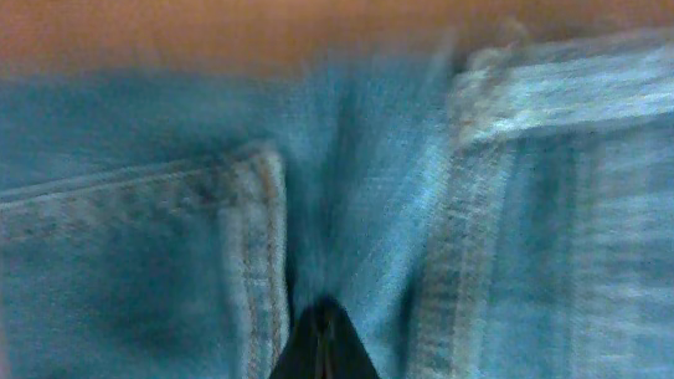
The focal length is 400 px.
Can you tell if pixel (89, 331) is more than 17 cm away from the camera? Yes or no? yes
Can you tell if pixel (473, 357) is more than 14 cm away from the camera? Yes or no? yes
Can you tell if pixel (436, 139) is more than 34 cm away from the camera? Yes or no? no
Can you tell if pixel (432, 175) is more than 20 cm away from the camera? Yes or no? yes
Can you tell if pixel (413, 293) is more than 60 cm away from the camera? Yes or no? no
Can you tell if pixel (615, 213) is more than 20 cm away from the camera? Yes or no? yes
